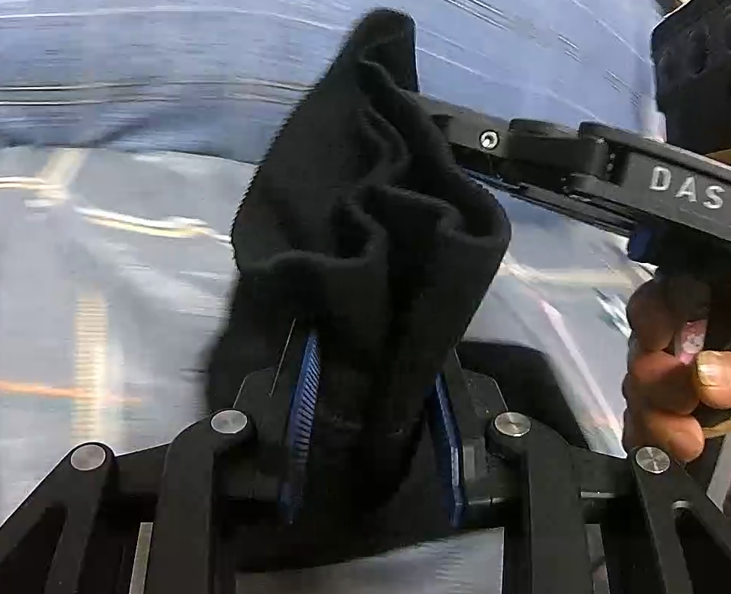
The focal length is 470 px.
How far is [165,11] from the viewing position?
0.340 m

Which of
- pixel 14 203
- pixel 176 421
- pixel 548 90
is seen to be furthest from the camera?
pixel 548 90

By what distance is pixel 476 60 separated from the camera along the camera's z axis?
20.26 inches

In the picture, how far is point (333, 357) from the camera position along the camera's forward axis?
0.111 metres

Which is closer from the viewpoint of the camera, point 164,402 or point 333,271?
point 333,271

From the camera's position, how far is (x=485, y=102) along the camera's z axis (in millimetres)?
548

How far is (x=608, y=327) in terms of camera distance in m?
0.493

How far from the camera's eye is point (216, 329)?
11.15 inches

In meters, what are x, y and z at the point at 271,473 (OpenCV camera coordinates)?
(-0.015, 0.030, 0.074)

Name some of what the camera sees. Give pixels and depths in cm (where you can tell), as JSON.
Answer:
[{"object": "bed", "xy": [86, 306], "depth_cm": 25.2}, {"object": "black pants", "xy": [368, 215]}]

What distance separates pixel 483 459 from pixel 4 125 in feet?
1.566

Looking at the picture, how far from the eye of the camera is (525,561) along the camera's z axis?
57 millimetres

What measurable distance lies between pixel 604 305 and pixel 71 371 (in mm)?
550

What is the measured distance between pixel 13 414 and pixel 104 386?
5.6cm

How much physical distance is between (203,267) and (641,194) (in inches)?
11.30

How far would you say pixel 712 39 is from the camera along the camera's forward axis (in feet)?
0.390

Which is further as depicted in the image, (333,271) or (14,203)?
(14,203)

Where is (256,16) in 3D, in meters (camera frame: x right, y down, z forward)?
(-0.106, -0.263, 0.382)
